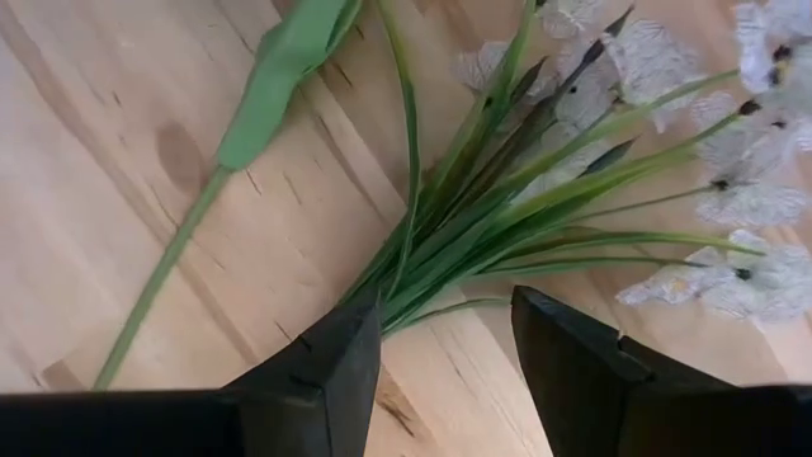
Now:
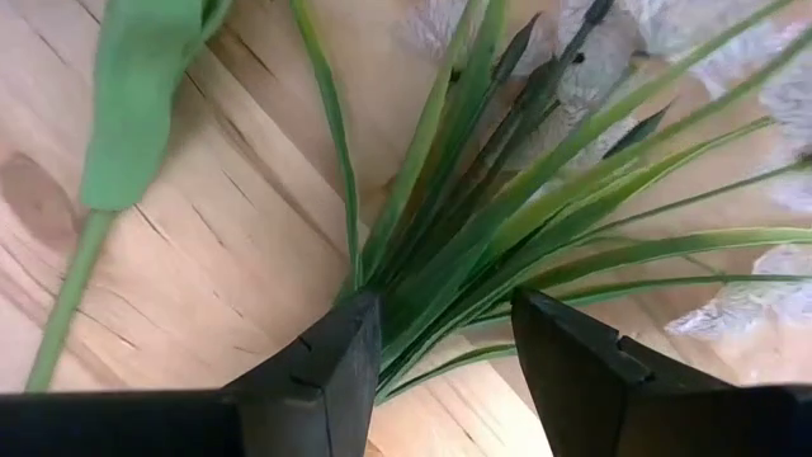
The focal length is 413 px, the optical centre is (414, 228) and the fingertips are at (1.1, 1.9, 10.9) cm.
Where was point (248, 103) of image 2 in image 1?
[335, 109]
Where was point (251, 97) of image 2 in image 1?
[339, 105]
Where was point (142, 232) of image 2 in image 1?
[245, 187]
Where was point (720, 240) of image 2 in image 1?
[658, 237]
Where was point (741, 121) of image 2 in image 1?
[677, 154]
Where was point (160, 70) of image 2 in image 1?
[285, 82]
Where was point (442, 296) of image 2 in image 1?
[450, 258]
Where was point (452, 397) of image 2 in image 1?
[447, 337]
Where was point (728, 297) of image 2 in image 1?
[662, 277]
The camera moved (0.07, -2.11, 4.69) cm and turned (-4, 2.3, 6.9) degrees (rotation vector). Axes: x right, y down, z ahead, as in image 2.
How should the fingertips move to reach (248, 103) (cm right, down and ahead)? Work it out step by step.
Same point in image 1: (335, 109)
Lens distortion: small
Without the rotation = (335, 109) rotated by (4, -2.3, -6.9) degrees = (300, 88)
Shift in x = 300 - 248 = 52 px
Pixels from centre = 300 - 414 = -114 px
Depth = (focal length × move right - pixels from centre × move ahead) / shift = (413 × 0.07 - (-114) × 4.69) / 52 = (28.91 - (-534.66)) / 52 = 563.57 / 52 = 10.8 cm
Right of the camera = (x - centre x) × depth / focal length = (248 - 414) × 10.8 / 413 = -4.3 cm
Down from the camera = (y - centre y) × depth / focal length = (103 - 228) × 10.8 / 413 = -3.3 cm
Offset = (right, down, depth) - fingertips = (-4.3, -3.3, 10.8) - (1.1, 1.9, 10.9) = (-5.4, -5.2, -0.1) cm
Between the fingers? no
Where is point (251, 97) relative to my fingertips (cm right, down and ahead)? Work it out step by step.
Same point in image 1: (339, 105)
Lens distortion: small
Without the rotation = (339, 105) rotated by (4, -2.3, -6.9) degrees = (303, 83)
Shift in x = 303 - 251 = 52 px
Pixels from centre = 303 - 414 = -111 px
Depth = (focal length × move right - pixels from centre × move ahead) / shift = (413 × 0.07 - (-111) × 4.69) / 52 = (28.91 - (-520.59)) / 52 = 549.5 / 52 = 10.6 cm
Right of the camera = (x - centre x) × depth / focal length = (251 - 414) × 10.6 / 413 = -4.2 cm
Down from the camera = (y - centre y) × depth / focal length = (97 - 228) × 10.6 / 413 = -3.4 cm
Offset = (right, down, depth) - fingertips = (-4.2, -3.4, 10.6) - (1.1, 1.9, 10.9) = (-5.3, -5.3, -0.3) cm
Between the fingers? no
